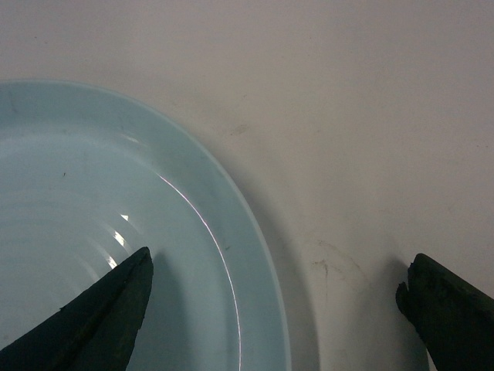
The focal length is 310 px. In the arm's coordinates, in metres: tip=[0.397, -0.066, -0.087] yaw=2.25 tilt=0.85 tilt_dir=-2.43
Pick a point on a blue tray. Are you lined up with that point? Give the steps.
Blue tray: pixel (101, 233)
Spot straight below the gripper: (278, 262)
Offset right in the image ≈ -0.060 m
Offset up in the image ≈ 0.009 m
Image right, in the arm's axes = (cos(yaw), sin(yaw)) = (cos(2.25), sin(2.25)) = (-0.628, 0.778)
Image up, in the arm's axes = (-sin(yaw), cos(yaw)) = (-0.778, -0.628)
Move = offset right × image right + offset up × image up = -0.060 × (-0.628, 0.778) + 0.009 × (-0.778, -0.628) = (0.031, -0.052) m
New position = tip + move = (0.397, -0.066) + (0.031, -0.052) = (0.428, -0.118) m
Distance to move = √(0.031² + (-0.052)²) = 0.061 m
Lined up (within 0.02 m)? 0.061 ≥ 0.02, so no
